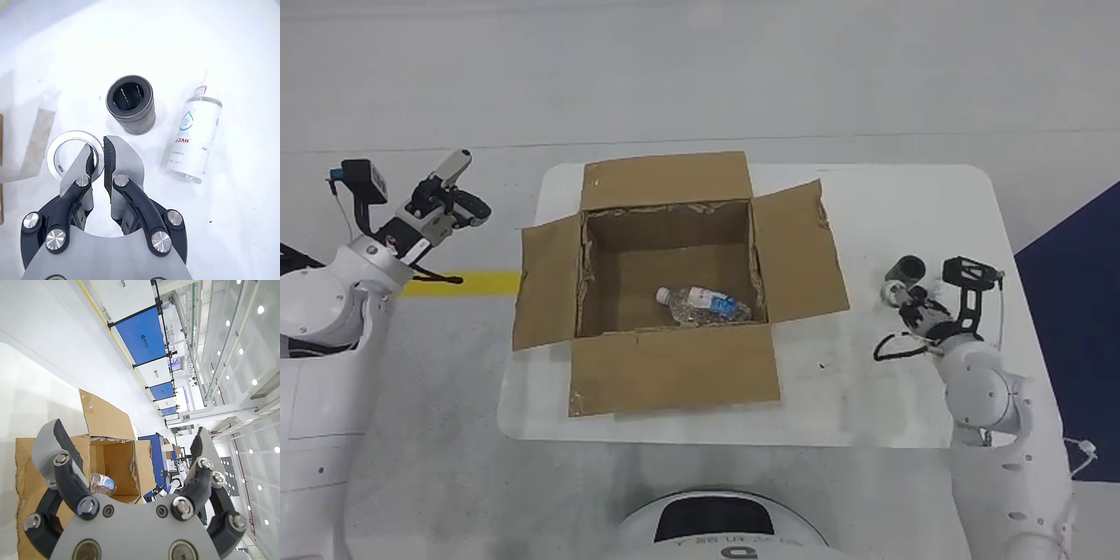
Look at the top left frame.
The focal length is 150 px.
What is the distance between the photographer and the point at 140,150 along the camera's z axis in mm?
211

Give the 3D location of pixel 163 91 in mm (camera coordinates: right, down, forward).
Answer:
(33, -73, 225)

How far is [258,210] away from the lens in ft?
0.572

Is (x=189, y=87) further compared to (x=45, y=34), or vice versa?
(x=45, y=34)

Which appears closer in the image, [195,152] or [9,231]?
[195,152]

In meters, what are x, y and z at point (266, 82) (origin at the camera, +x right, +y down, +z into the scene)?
(0.164, -0.075, 0.204)

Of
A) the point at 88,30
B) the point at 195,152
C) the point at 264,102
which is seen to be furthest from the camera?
the point at 88,30

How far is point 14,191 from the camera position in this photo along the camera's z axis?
8.98 inches

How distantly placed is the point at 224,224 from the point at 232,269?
49 millimetres

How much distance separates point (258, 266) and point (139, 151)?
0.620 ft

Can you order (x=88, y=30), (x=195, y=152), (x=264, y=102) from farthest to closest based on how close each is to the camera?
(x=88, y=30) → (x=264, y=102) → (x=195, y=152)

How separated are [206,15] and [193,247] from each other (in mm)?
337

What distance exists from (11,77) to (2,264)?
396 mm

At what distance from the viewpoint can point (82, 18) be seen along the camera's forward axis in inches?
11.59

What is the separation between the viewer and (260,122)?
19.5 cm

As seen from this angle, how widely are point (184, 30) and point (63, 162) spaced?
0.295 m

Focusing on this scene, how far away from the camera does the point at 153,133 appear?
0.213 m

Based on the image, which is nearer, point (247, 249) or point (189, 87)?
point (247, 249)

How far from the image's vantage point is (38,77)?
280 millimetres

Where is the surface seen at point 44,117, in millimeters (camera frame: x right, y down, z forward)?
(-185, -43, 253)

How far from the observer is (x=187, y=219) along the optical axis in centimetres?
18.3

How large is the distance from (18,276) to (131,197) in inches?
12.05

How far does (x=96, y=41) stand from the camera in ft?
0.891
